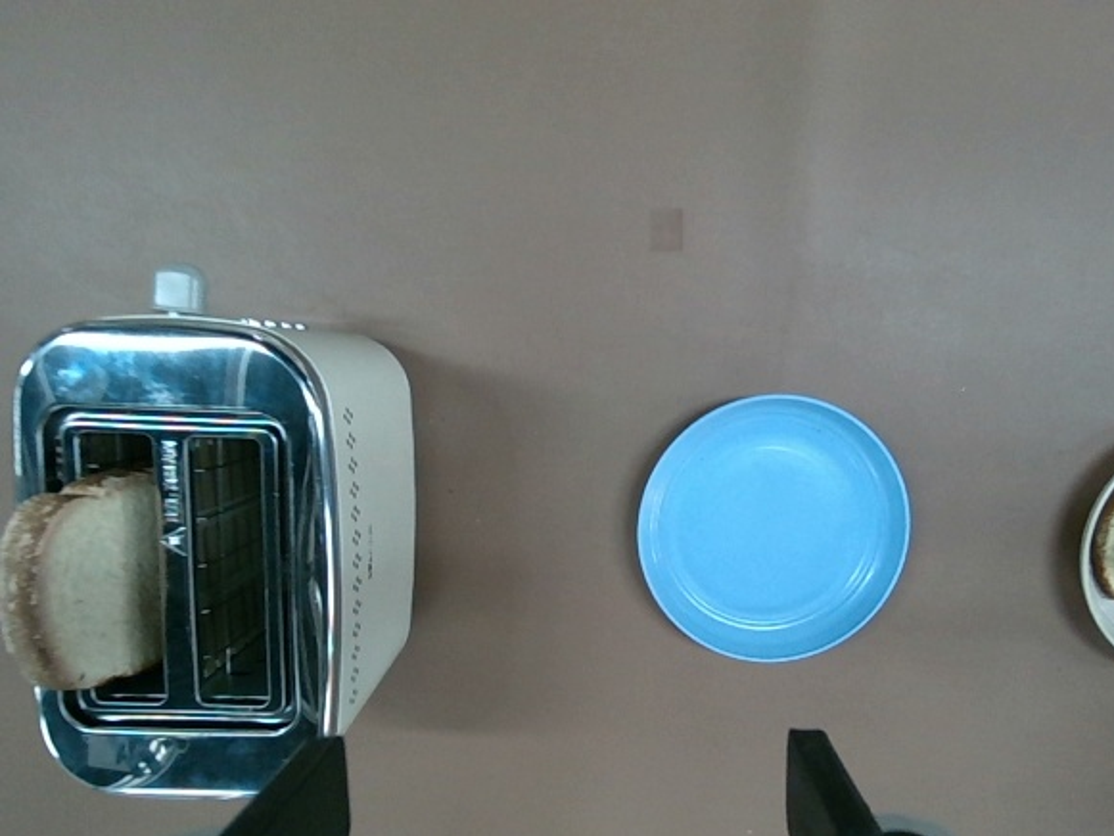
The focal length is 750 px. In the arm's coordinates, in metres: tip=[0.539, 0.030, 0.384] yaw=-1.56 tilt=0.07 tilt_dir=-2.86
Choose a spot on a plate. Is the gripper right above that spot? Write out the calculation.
Plate: pixel (773, 512)
Spot straight below the gripper: (595, 469)
Offset right in the picture ≈ 0.131 m
Offset up in the picture ≈ -0.034 m
Picture right, in the arm's axes = (cos(yaw), sin(yaw)) = (cos(-1.56), sin(-1.56)) = (0.011, -1.000)
Picture up, in the arm's axes = (-sin(yaw), cos(yaw)) = (1.000, 0.011)
Move = offset right · picture right + offset up · picture up = 0.131 · (0.011, -1.000) + (-0.034) · (1.000, 0.011) = (-0.033, -0.131) m
New position = tip + move = (0.539, 0.030) + (-0.033, -0.131) = (0.506, -0.101) m
Length of the move = √((-0.033)² + (-0.131)²) = 0.135 m
Lined up (within 0.02 m)? 0.135 ≥ 0.02, so no
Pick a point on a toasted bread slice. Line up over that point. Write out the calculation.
Toasted bread slice: pixel (83, 576)
Spot straight below the gripper: (595, 469)
Offset right in the picture ≈ -0.234 m
Offset up in the picture ≈ -0.012 m
Picture right, in the arm's axes = (cos(yaw), sin(yaw)) = (cos(-1.56), sin(-1.56)) = (0.011, -1.000)
Picture up, in the arm's axes = (-sin(yaw), cos(yaw)) = (1.000, 0.011)
Move = offset right · picture right + offset up · picture up = -0.234 · (0.011, -1.000) + (-0.012) · (1.000, 0.011) = (-0.015, 0.234) m
New position = tip + move = (0.539, 0.030) + (-0.015, 0.234) = (0.524, 0.264) m
Length of the move = √((-0.015)² + 0.234²) = 0.234 m
Lined up to begin with (within 0.02 m)? 0.234 ≥ 0.02, so no
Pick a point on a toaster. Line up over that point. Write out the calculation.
Toaster: pixel (271, 426)
Spot straight below the gripper: (595, 469)
Offset right in the picture ≈ -0.152 m
Offset up in the picture ≈ 0.053 m
Picture right, in the arm's axes = (cos(yaw), sin(yaw)) = (cos(-1.56), sin(-1.56)) = (0.011, -1.000)
Picture up, in the arm's axes = (-sin(yaw), cos(yaw)) = (1.000, 0.011)
Move = offset right · picture right + offset up · picture up = -0.152 · (0.011, -1.000) + 0.053 · (1.000, 0.011) = (0.051, 0.153) m
New position = tip + move = (0.539, 0.030) + (0.051, 0.153) = (0.590, 0.183) m
Length of the move = √(0.051² + 0.153²) = 0.161 m
Lined up to begin with (within 0.02 m)? 0.161 ≥ 0.02, so no
